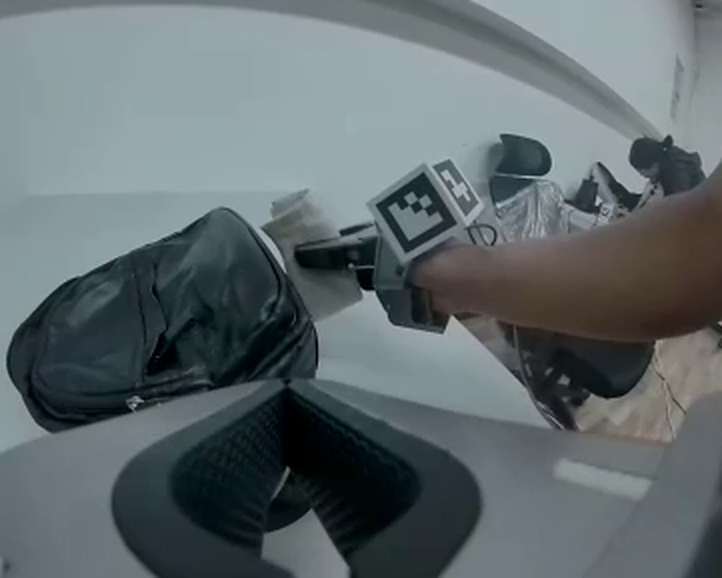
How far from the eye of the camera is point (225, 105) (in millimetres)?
738

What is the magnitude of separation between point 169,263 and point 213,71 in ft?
2.392

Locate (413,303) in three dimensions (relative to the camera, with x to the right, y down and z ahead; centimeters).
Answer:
(5.3, 1.4, 31.5)

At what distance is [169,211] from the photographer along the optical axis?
66.4 centimetres

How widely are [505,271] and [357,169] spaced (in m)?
0.914

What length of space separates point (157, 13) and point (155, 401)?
980mm

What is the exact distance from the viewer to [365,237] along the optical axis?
0.300 m

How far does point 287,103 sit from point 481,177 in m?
0.964

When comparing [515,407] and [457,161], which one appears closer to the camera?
[515,407]

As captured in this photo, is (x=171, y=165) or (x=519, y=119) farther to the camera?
(x=519, y=119)

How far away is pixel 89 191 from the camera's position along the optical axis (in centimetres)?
66.5

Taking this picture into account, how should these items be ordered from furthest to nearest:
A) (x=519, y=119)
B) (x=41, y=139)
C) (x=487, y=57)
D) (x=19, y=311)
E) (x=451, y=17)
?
(x=519, y=119)
(x=487, y=57)
(x=451, y=17)
(x=41, y=139)
(x=19, y=311)

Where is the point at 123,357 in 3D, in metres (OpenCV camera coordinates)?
(-0.218, 0.073, 0.231)

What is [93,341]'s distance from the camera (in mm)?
241

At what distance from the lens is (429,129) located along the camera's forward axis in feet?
3.613

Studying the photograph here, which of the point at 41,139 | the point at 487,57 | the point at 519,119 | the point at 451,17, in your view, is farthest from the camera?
the point at 519,119

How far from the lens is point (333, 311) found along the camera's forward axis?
1.237 feet

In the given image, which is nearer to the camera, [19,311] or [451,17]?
[19,311]

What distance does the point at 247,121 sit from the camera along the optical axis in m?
0.795

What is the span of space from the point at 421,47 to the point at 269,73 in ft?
1.883

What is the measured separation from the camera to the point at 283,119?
843 millimetres

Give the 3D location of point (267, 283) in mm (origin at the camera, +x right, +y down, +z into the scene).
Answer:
(-80, -4, 251)

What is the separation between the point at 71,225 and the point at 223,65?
625 millimetres
